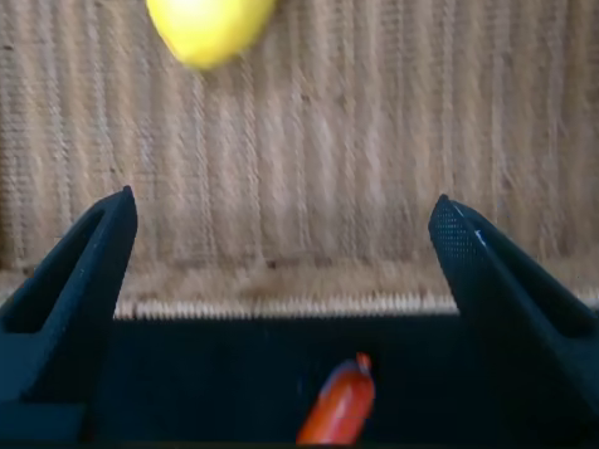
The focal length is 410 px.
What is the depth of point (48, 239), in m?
0.25
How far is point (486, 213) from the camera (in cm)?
23.6
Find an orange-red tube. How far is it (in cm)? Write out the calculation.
Location: (340, 411)
Edge pixels: (320, 393), (367, 417)
Apparent span = √((367 − 320)² + (417 − 393)²) = 53 px
Real span ≈ 2.9 cm
Distance = focal length × real span ÷ apparent span = 410 × 2.9 ÷ 53 = 22.4 cm
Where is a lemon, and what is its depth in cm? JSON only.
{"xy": [209, 27], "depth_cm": 18.3}
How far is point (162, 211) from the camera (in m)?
0.24
